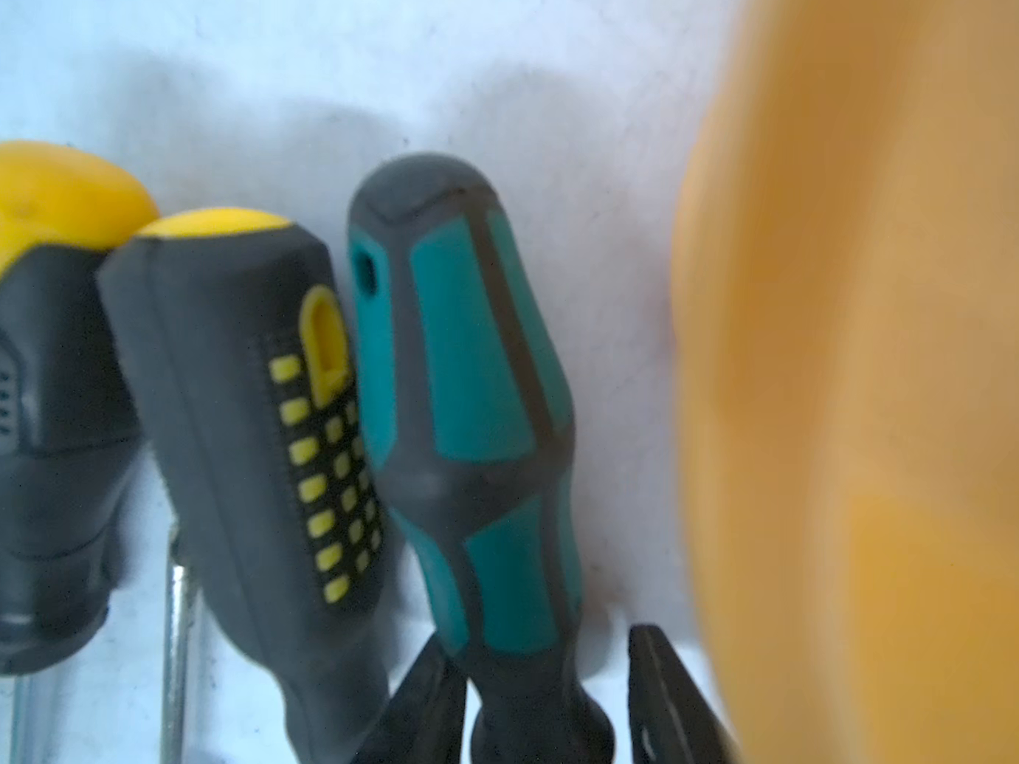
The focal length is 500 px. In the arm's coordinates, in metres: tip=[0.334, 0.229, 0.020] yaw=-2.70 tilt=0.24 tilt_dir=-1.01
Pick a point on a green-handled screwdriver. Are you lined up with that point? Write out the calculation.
Green-handled screwdriver: at (465, 394)
Going straight down, the gripper lands at: (550, 654)
Gap right in the picture ≈ -0.009 m
Gap up in the picture ≈ 0.055 m
Picture right, in the arm's axes = (cos(yaw), sin(yaw)) = (cos(-2.70), sin(-2.70)) = (-0.904, -0.427)
Picture up, in the arm's axes = (-sin(yaw), cos(yaw)) = (0.427, -0.904)
Move = gap right · picture right + gap up · picture up = -0.009 · (-0.904, -0.427) + 0.055 · (0.427, -0.904) = (0.032, -0.046) m
New position = tip + move = (0.334, 0.229) + (0.032, -0.046) = (0.366, 0.183) m
Length of the move = √(0.032² + (-0.046)²) = 0.056 m
Lined up (within 0.02 m)? 0.056 ≥ 0.02, so no
